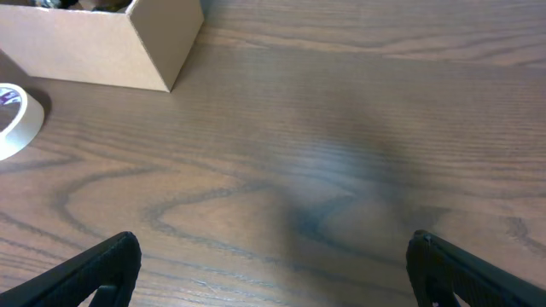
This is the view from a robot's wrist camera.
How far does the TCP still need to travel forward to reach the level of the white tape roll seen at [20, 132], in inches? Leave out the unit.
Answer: 7.7
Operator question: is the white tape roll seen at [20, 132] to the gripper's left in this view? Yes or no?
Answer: Yes.
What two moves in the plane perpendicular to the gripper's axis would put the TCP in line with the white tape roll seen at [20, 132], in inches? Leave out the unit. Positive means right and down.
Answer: (-10.4, 1.1)
